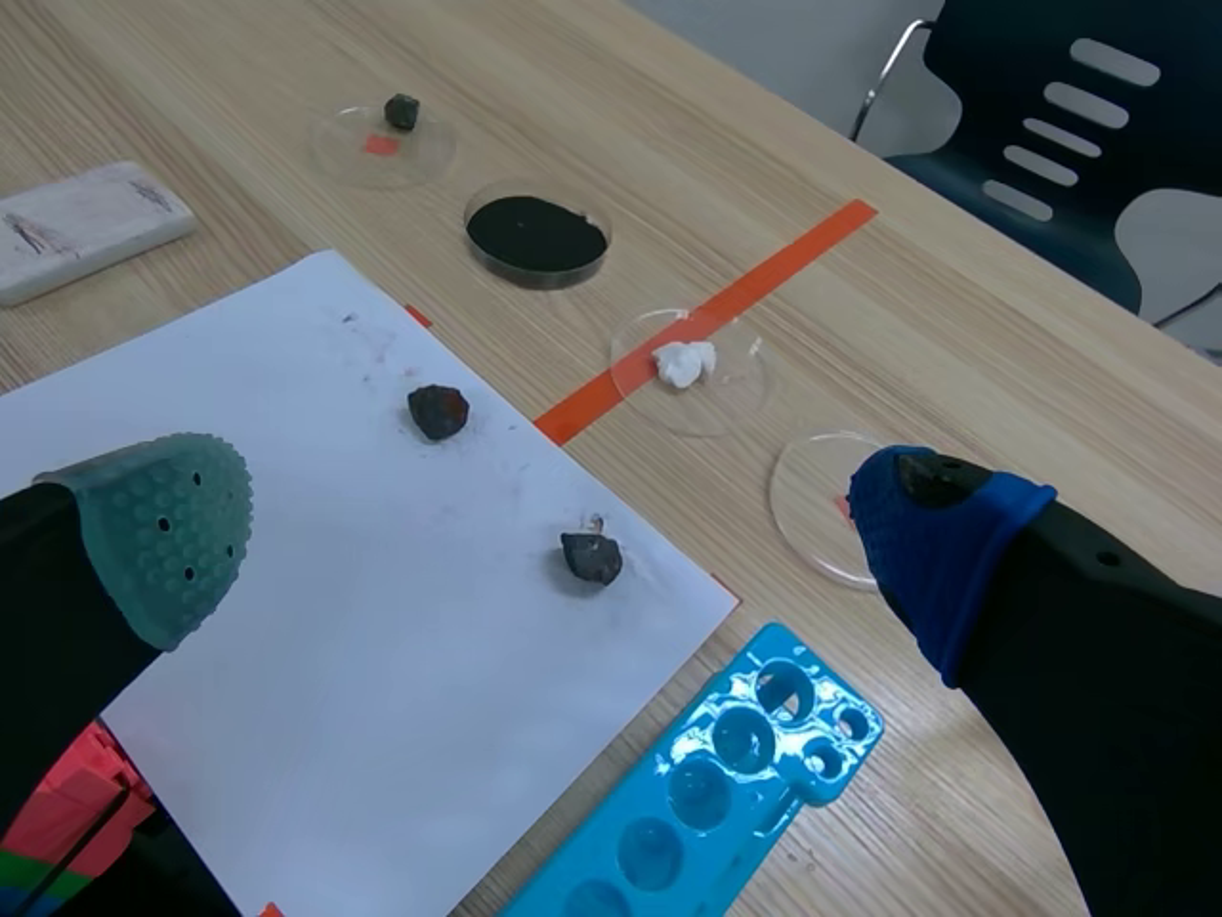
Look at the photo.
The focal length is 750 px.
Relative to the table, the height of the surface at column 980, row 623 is 22.4 centimetres.
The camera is 30.2 centimetres above the table.
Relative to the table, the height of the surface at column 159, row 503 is 21.6 centimetres.
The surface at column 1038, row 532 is 23.9 centimetres above the table.
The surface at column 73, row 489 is 22.4 centimetres above the table.
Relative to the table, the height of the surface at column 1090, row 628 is 24.1 centimetres.
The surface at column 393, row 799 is 0.0 centimetres above the table.
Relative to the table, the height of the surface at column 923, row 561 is 22.2 centimetres.
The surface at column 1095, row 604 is 24.3 centimetres above the table.
